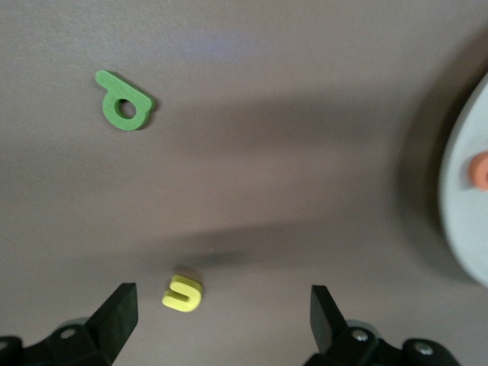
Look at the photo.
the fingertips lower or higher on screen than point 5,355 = Higher.
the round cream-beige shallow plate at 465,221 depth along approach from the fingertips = 3.7 centimetres.
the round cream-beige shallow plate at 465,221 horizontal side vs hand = Right.
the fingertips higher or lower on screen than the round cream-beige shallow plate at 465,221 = Lower.
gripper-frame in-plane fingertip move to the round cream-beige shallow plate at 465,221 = 16.1 centimetres to the right, 3.0 centimetres up.
